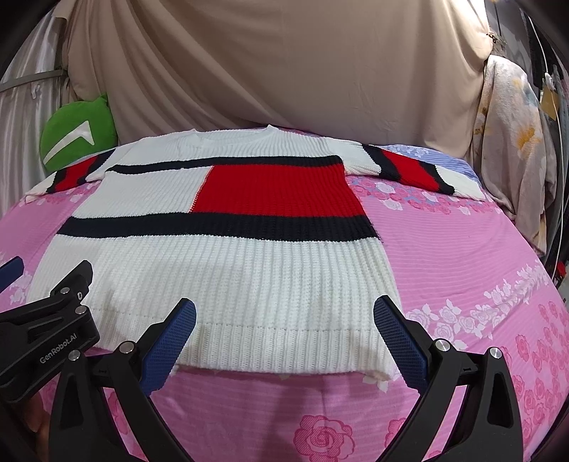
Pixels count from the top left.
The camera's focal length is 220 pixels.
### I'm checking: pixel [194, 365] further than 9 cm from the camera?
yep

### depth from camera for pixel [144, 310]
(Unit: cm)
I'd estimate 13 cm.

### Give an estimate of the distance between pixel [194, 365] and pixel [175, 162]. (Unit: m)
Approximately 0.31 m.

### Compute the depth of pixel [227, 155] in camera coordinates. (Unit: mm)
Depth: 337 mm.

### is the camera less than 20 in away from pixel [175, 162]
yep

